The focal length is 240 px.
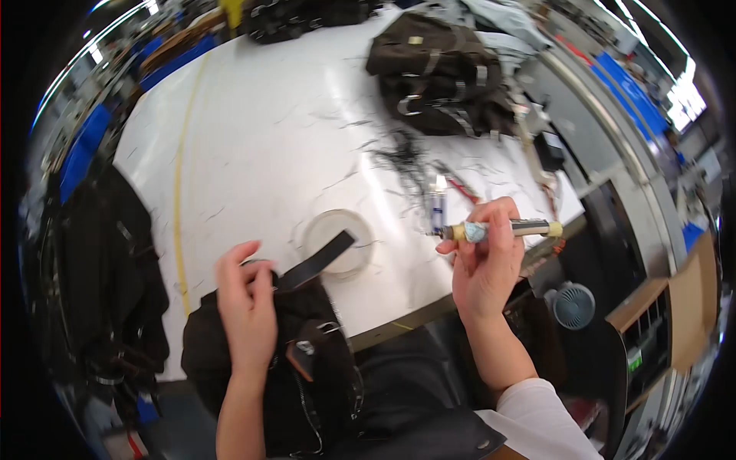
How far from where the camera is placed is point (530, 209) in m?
0.363

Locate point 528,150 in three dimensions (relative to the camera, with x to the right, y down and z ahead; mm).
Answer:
(305, -161, 393)

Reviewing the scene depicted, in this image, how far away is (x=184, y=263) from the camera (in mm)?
301

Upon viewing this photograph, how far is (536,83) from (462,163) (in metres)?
0.586

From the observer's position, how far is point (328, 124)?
1.300 ft

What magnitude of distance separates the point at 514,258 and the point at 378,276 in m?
0.188

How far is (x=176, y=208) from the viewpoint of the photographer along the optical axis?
12.88 inches

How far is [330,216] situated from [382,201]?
91 millimetres

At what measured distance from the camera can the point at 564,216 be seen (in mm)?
353

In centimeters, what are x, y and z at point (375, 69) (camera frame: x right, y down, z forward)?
(-0.8, -28.3, 34.6)

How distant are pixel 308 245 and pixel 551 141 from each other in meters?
0.466

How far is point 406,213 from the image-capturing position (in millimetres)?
352

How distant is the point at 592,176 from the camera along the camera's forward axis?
44.4cm

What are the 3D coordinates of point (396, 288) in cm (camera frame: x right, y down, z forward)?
(2.3, 8.0, 31.7)

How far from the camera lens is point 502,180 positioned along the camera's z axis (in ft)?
1.246

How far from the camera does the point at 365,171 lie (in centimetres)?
36.7
